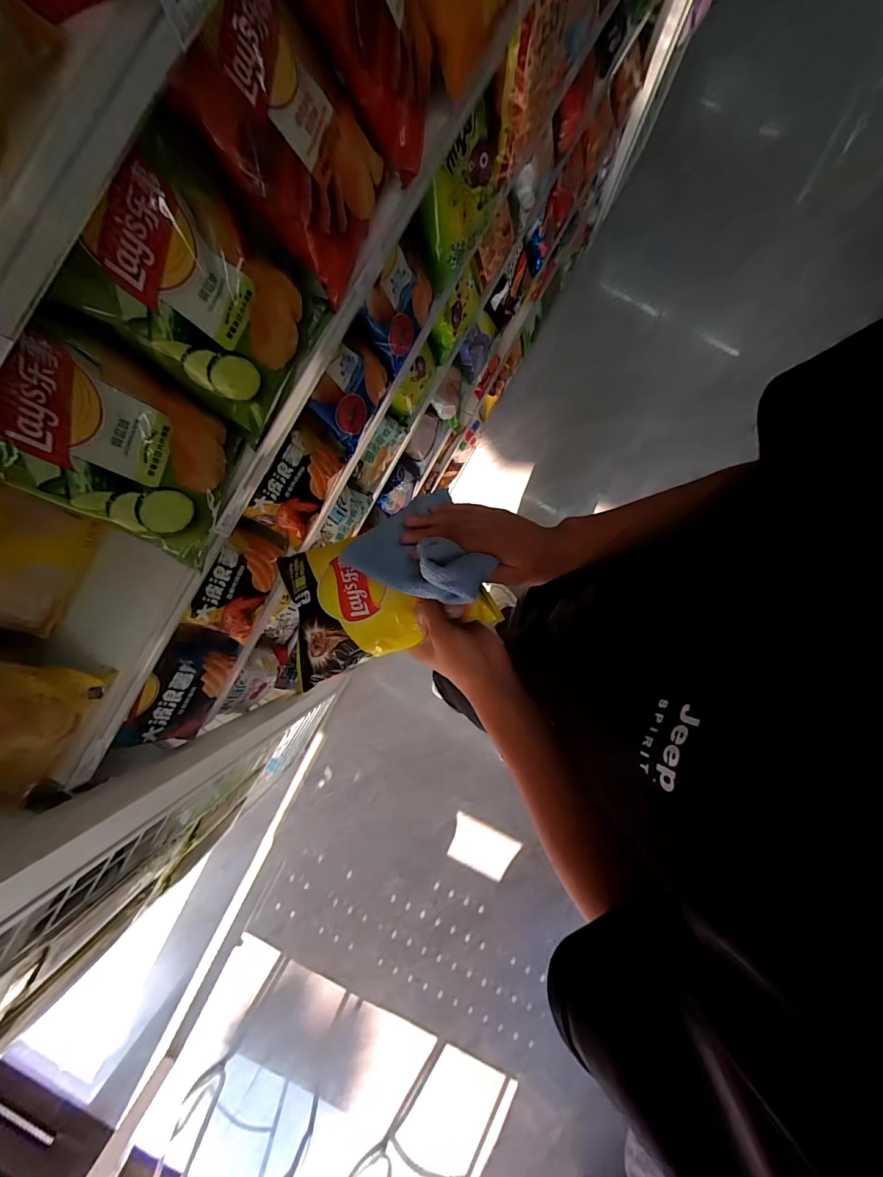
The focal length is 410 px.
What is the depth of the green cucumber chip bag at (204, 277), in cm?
34.8
